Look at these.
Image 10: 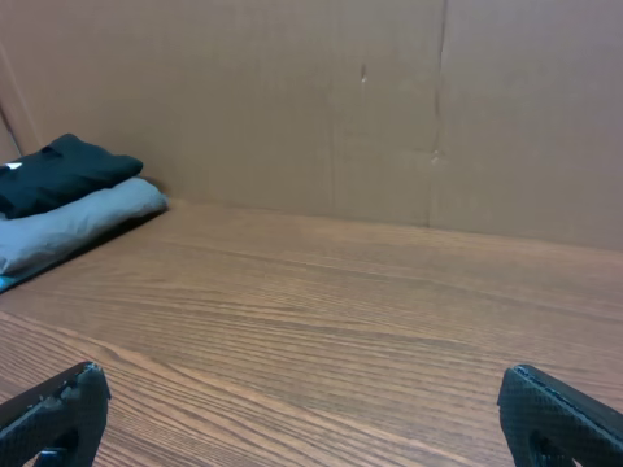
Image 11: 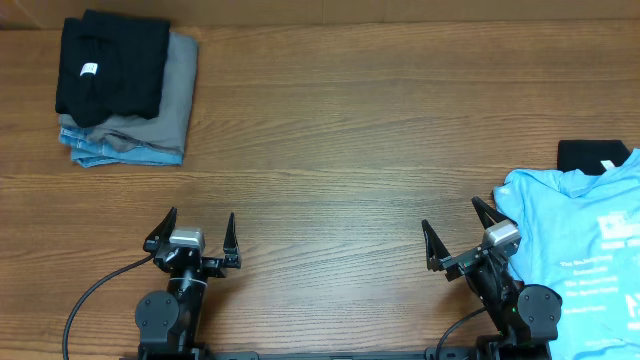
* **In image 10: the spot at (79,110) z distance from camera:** 80 centimetres
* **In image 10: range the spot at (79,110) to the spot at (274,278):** 57 centimetres
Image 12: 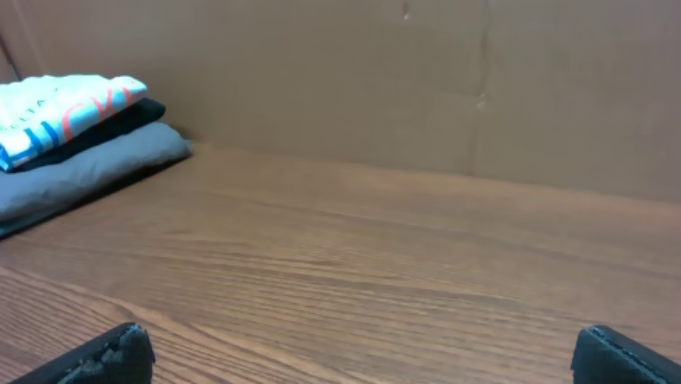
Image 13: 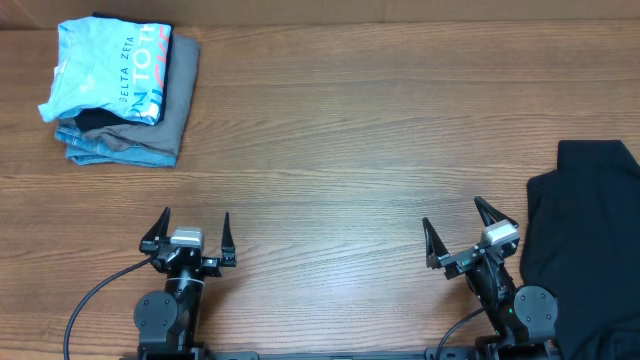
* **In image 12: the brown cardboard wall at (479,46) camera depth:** 55 centimetres
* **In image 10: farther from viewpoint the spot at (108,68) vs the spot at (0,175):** the spot at (108,68)
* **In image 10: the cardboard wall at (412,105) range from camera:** 56 centimetres
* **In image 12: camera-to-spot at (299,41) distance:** 64 centimetres
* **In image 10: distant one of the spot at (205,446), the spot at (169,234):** the spot at (169,234)
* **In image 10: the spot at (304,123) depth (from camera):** 63 centimetres
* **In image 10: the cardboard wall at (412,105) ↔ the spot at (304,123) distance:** 16 centimetres
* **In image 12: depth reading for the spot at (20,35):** 87 centimetres
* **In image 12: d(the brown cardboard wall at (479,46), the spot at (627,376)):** 53 centimetres
